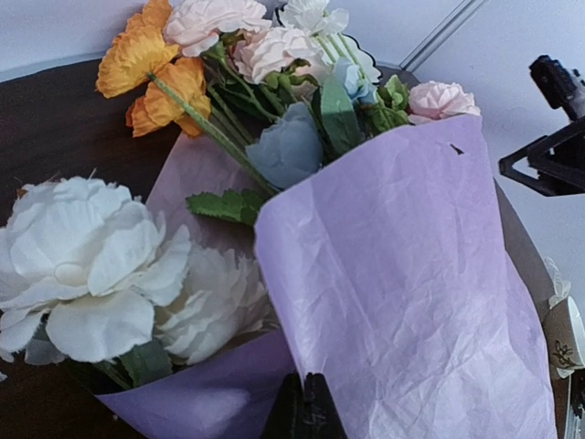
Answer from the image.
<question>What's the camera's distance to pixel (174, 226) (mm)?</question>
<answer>152 mm.</answer>
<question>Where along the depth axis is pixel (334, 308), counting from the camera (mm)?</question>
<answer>106 mm.</answer>
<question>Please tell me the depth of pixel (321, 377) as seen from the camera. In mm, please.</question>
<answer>87 mm.</answer>
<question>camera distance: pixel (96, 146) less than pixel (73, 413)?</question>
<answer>No.</answer>
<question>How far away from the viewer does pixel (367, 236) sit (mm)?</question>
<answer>112 mm.</answer>
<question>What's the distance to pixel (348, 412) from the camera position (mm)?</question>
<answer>104 mm.</answer>
